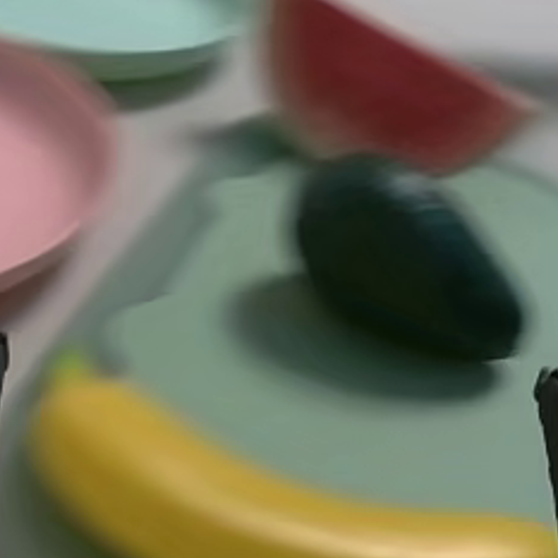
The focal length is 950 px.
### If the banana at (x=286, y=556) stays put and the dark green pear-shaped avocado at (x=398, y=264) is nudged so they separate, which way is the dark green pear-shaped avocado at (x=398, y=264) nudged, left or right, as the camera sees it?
Right.

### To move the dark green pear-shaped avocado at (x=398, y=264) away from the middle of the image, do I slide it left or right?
Right.

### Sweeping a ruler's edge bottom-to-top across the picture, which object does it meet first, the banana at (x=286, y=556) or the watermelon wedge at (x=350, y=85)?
The banana.

